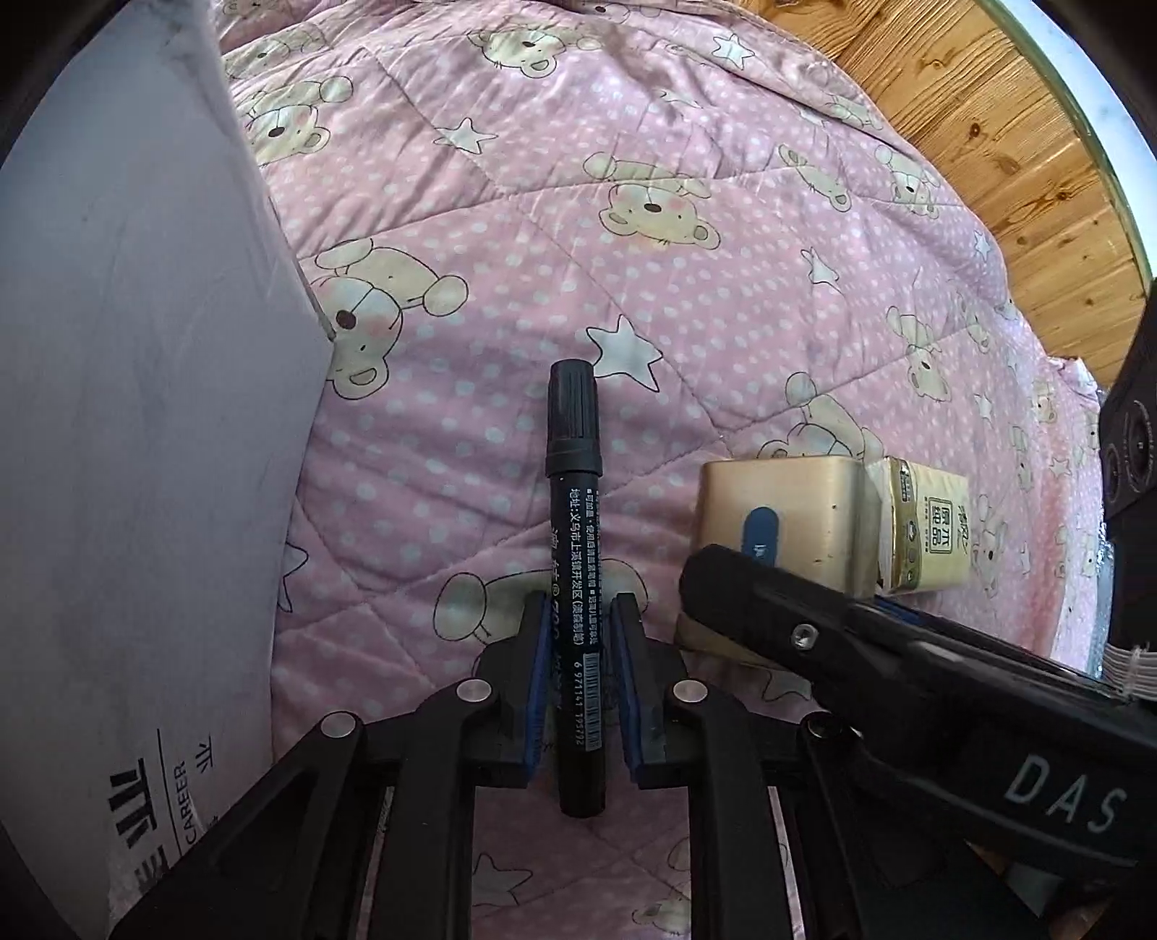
For a two-finger grasp, how wide is the black marker? [centimetres] Answer in JSON.
Answer: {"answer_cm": 1.3}
distance from camera to the pink bear-print quilt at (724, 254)? [centimetres] Answer in JSON.
Answer: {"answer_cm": 16.1}
